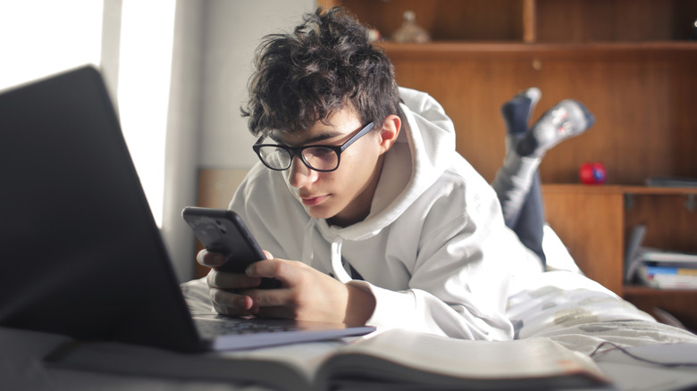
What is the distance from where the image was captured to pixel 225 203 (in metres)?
1.36

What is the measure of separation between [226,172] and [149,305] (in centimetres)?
97

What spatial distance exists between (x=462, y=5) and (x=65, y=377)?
2.15m

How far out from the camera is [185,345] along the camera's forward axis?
15.2 inches

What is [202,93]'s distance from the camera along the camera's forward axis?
4.52 ft

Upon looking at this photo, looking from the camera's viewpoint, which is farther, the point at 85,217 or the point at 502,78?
the point at 502,78

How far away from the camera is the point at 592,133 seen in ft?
7.20

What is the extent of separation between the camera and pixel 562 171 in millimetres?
2193

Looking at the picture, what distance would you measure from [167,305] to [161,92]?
3.66ft

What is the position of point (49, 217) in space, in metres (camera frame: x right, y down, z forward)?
(-0.25, 0.02, 0.41)

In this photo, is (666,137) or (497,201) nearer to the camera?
(497,201)

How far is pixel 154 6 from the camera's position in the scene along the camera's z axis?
4.50ft

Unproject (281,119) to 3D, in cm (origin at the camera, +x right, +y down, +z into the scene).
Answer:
(-12, -14, 89)

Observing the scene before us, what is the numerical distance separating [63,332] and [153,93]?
98 centimetres

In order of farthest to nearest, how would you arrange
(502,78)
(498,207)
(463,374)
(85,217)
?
1. (502,78)
2. (498,207)
3. (85,217)
4. (463,374)

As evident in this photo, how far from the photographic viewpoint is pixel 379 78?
3.37 ft

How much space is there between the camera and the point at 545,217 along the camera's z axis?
6.63 ft

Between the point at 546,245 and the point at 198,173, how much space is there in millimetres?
1123

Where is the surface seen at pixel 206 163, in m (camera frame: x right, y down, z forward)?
(-0.39, -0.09, 1.35)

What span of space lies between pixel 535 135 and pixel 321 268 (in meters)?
0.94

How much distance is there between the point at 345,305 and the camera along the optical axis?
67 cm

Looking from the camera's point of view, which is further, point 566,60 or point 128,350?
point 566,60

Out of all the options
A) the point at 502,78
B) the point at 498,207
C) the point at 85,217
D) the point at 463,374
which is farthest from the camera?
the point at 502,78
